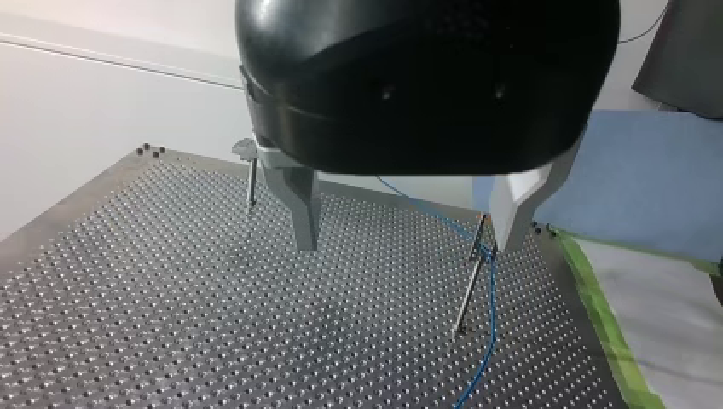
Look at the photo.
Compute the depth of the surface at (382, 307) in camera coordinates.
Approx. 68.3 centimeters.
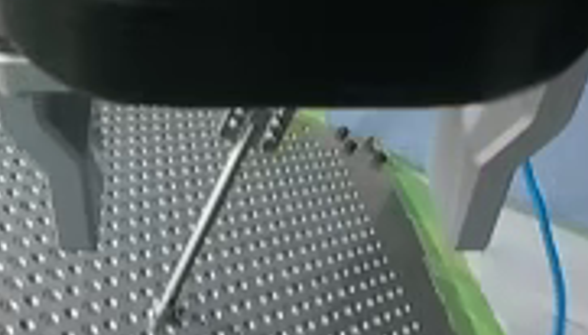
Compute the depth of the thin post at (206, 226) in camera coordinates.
Approx. 48.6 centimeters.
